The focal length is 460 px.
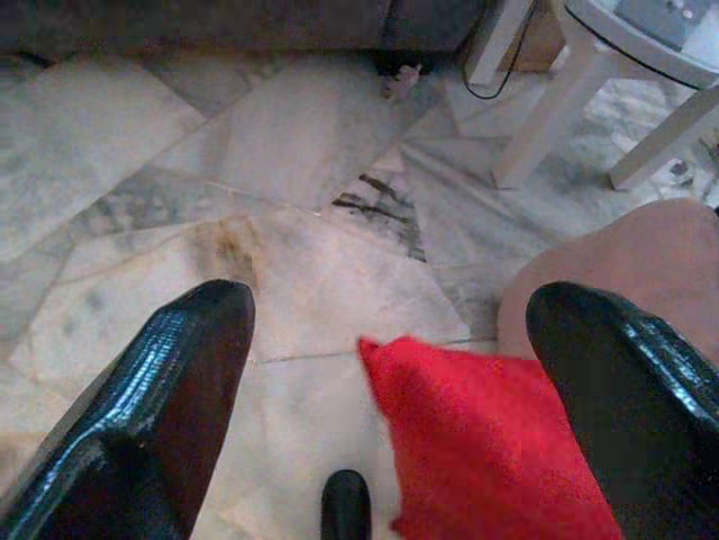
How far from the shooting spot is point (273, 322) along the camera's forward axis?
0.742 meters

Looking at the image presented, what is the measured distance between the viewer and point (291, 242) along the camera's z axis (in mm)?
803

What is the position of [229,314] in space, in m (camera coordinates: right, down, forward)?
(-0.025, 0.009, 0.086)

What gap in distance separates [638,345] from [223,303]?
71 mm

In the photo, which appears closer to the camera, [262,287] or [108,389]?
[108,389]

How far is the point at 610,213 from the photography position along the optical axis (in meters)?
0.949

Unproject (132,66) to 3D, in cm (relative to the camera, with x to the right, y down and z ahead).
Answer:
(-45.0, -39.7, 88.5)

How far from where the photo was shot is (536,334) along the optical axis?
4.02 inches

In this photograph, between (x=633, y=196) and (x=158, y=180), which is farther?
(x=633, y=196)

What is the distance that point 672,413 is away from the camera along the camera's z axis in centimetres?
6.1

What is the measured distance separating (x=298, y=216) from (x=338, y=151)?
0.547 feet

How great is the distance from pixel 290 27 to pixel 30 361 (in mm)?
683

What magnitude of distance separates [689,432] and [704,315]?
0.598m

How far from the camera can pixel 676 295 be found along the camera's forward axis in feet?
1.794

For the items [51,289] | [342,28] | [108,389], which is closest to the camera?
[108,389]

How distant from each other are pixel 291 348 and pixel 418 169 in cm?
43.6

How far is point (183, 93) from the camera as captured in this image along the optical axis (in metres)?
0.880

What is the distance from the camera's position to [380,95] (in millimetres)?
964

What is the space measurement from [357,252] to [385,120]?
0.308m

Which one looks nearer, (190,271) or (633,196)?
(190,271)

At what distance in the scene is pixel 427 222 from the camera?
86.7 centimetres

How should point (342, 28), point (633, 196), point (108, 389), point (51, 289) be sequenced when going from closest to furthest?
point (108, 389) → point (51, 289) → point (342, 28) → point (633, 196)

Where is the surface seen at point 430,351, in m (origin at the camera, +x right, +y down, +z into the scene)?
(0.026, 0.031, 0.171)
